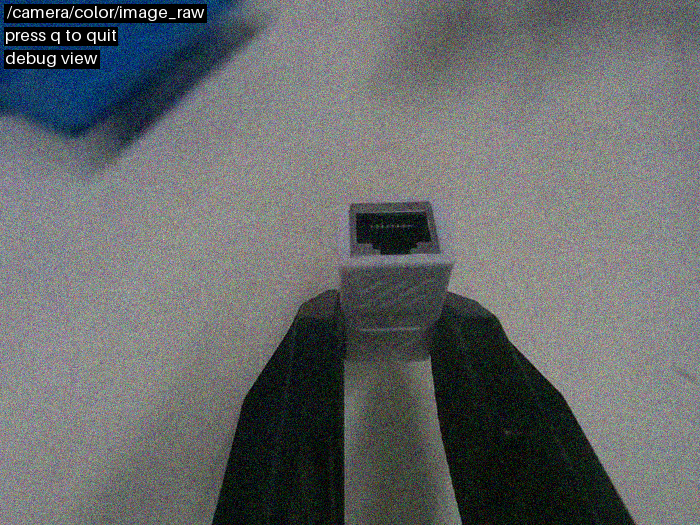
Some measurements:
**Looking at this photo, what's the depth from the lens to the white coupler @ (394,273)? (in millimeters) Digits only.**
78

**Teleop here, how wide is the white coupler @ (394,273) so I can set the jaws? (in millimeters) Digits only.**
20

